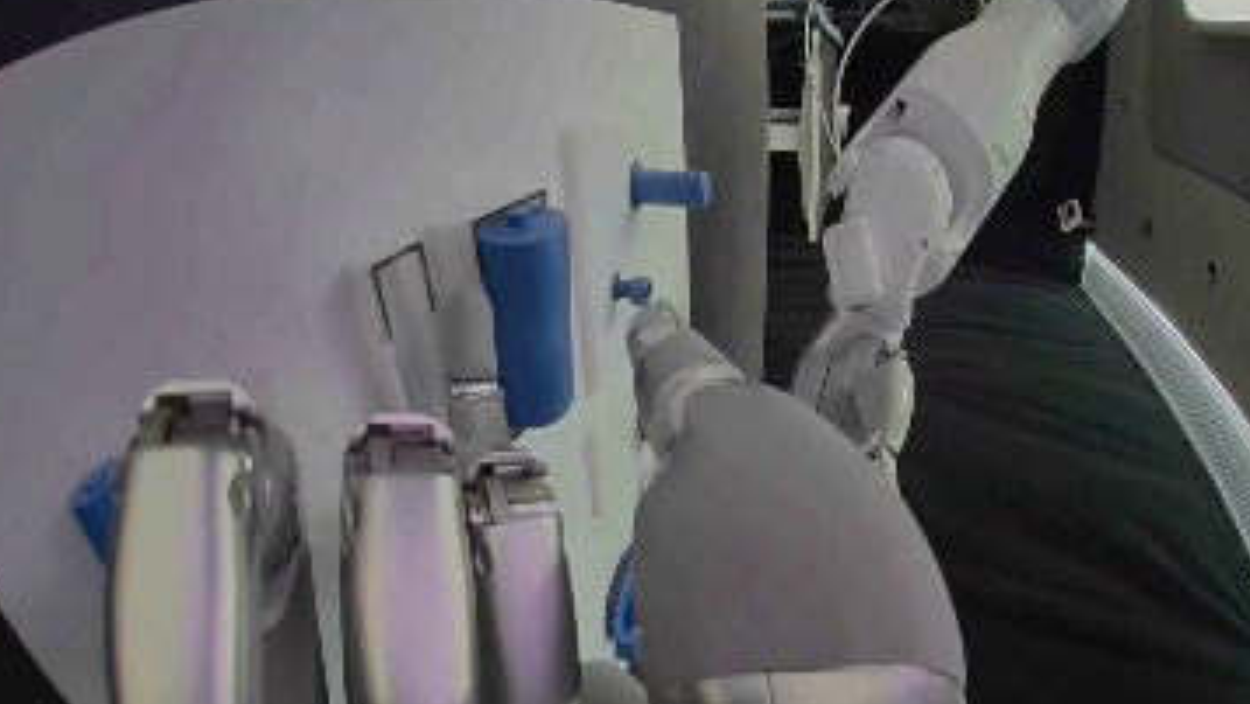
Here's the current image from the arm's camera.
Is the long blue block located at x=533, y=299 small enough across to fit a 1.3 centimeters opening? No
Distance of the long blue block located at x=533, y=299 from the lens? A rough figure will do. About 15 centimeters
